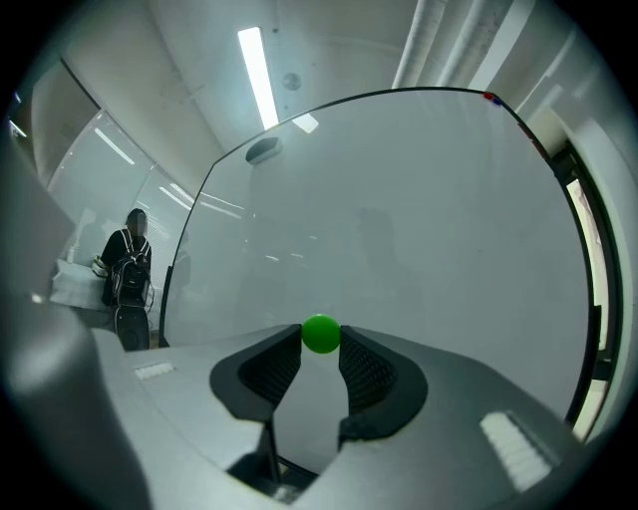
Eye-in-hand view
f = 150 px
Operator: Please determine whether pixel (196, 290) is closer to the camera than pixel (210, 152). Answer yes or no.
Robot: yes
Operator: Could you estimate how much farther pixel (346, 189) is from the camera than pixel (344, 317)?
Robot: 5.5 cm
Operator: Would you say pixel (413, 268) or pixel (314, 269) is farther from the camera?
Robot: pixel (314, 269)
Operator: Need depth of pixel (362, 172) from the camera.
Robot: 23.8 cm
